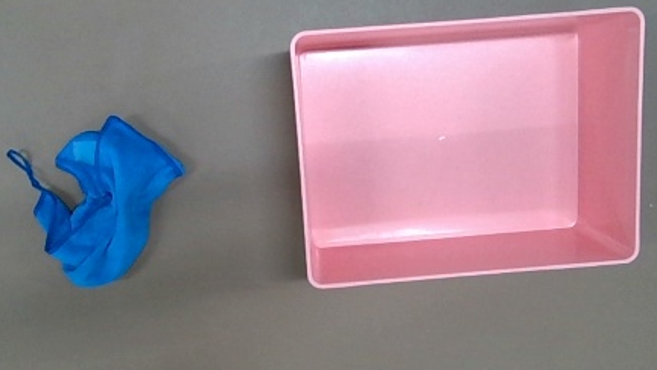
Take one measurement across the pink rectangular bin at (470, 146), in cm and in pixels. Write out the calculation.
True size ≈ 33.2 cm
Opposite edges: (300, 160), (639, 136)
Size in the image = √((639 - 300)² + (160 - 136)²) = 340 px
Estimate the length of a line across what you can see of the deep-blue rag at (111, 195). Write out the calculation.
True size ≈ 16.4 cm
Opposite edges: (41, 223), (183, 167)
Size in the image = √((183 - 41)² + (223 - 167)²) = 153 px
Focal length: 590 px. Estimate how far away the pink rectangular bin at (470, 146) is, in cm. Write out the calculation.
Distance from the camera = focal length × true size / size in the image = 590 × 33.2 / 340 = 57.6 cm
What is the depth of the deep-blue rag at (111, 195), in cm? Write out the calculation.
Distance from the camera = focal length × true size / size in the image = 590 × 16.4 / 153 = 63.2 cm
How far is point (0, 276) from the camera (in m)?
0.667
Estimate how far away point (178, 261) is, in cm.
66.5
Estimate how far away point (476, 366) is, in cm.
68.4
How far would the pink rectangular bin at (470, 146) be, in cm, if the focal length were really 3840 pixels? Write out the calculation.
Distance from the camera = focal length × true size / size in the image = 3840 × 33.2 / 340 = 375.0 cm
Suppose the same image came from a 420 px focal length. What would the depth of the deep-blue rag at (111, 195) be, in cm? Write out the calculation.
Distance from the camera = focal length × true size / size in the image = 420 × 16.4 / 153 = 45.0 cm
